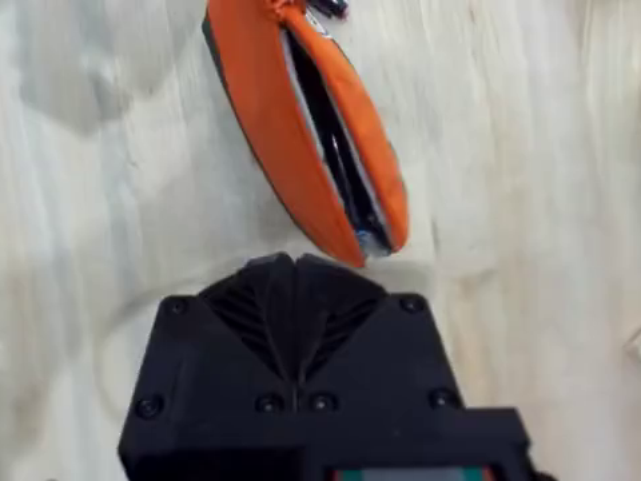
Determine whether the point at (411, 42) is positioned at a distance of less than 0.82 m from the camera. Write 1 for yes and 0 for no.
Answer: 1
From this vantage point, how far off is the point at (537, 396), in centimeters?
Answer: About 40.2 cm.
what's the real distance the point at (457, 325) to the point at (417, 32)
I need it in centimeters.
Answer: Around 23.4 cm, point to point.
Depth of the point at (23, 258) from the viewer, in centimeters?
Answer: About 36.1 cm from the camera.
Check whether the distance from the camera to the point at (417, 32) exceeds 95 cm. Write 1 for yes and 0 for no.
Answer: 0
